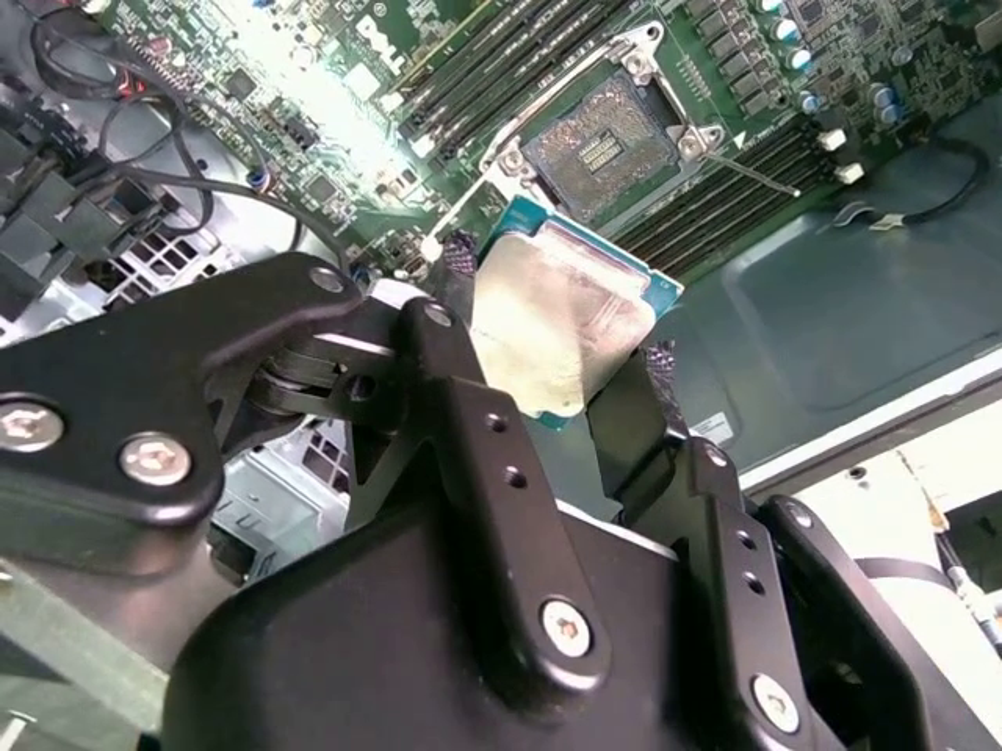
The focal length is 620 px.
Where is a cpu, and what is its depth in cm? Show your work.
Location: (564, 321)
Opposite edges: (475, 273), (623, 360)
Apparent span = √((623 − 475)² + (360 − 273)²) = 172 px
True span ≈ 4.2 cm
Distance from the camera = focal length × true span ÷ apparent span = 620 × 4.2 ÷ 172 = 15.1 cm
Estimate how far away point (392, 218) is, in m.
0.325
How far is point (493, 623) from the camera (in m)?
0.062
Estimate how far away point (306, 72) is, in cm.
28.6
